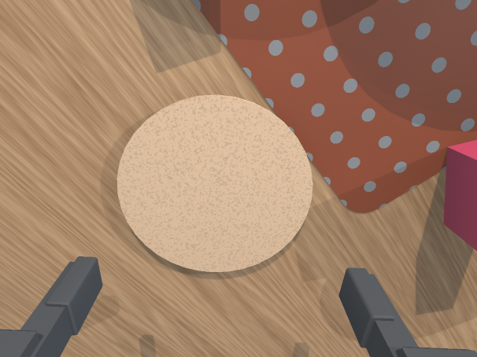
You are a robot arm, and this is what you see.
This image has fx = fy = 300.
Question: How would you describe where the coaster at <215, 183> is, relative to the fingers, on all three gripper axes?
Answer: 0.4 centimeters left, then 1.6 centimeters up, then 4.3 centimeters forward

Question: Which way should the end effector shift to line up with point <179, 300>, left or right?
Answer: left

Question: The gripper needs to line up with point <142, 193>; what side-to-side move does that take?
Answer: 3.8 centimeters left

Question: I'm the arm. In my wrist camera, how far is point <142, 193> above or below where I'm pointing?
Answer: 1.1 centimeters up

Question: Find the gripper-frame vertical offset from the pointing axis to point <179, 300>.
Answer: 6.3 centimeters down

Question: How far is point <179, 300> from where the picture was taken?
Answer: about 17.6 centimeters

